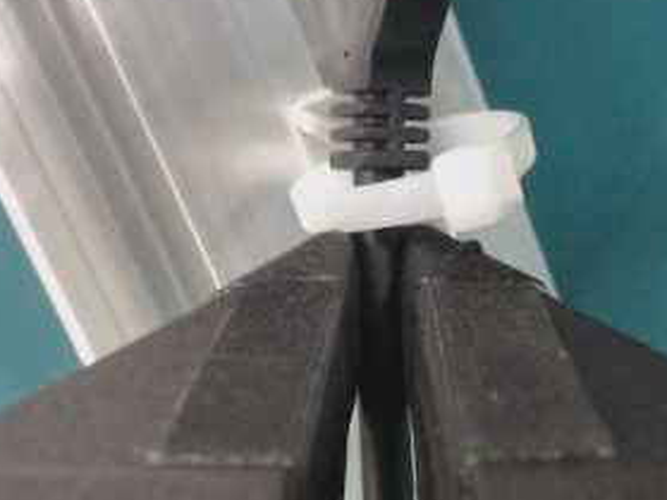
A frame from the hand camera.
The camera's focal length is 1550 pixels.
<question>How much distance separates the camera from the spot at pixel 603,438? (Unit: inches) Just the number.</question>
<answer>3.4</answer>
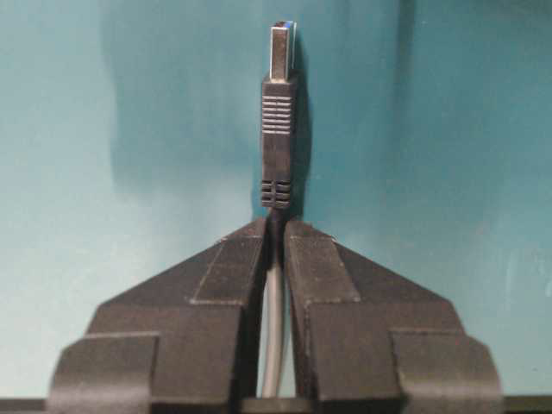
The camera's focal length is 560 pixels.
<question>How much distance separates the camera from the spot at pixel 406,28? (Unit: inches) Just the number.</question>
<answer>5.5</answer>
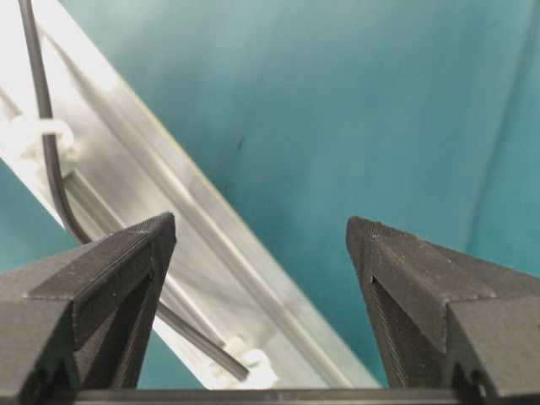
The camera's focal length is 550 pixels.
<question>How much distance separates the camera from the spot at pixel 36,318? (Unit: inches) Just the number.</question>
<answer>3.1</answer>
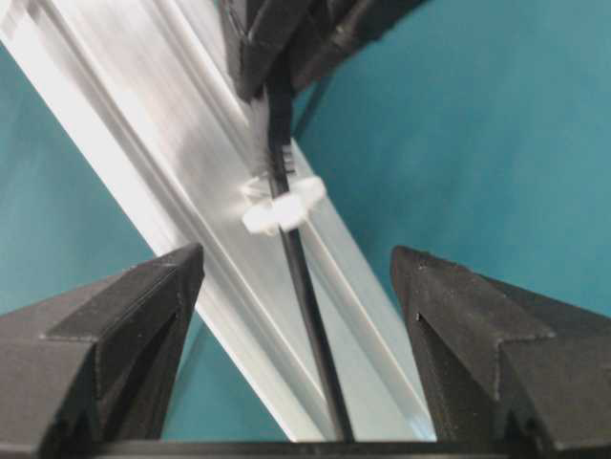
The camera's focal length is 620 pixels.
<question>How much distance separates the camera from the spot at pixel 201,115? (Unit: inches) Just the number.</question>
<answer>8.3</answer>
